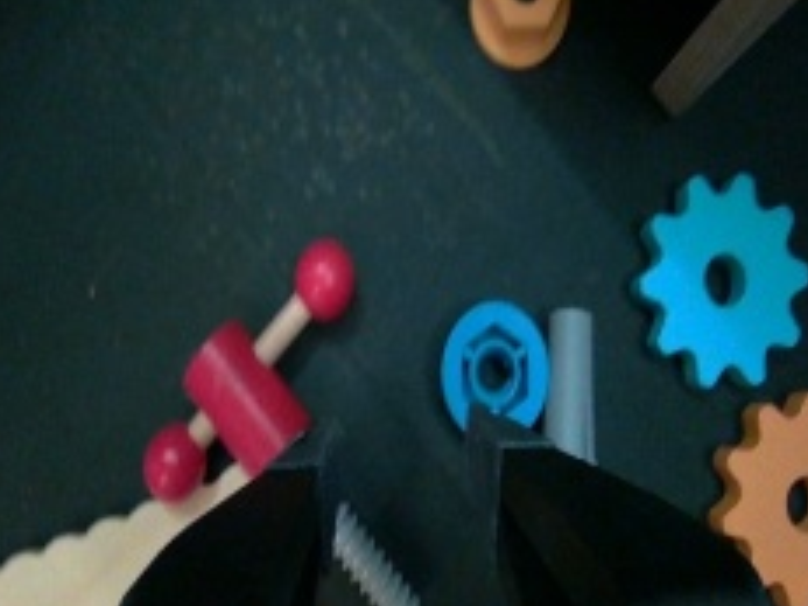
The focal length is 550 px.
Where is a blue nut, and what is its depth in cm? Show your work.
Location: (487, 362)
Opposite edges: (442, 366), (547, 366)
Apparent size = 547 - 442 = 105 px
Actual size ≈ 3.4 cm
Distance = focal length × actual size / apparent size = 550 × 3.4 / 105 = 17.8 cm
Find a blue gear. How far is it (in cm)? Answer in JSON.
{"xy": [729, 267], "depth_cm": 18.7}
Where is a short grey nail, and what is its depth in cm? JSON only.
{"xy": [568, 366], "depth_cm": 17.7}
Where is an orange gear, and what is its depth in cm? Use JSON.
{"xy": [778, 506], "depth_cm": 17.7}
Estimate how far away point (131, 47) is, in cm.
21.0
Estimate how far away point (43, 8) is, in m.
0.213
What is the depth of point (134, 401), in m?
0.201
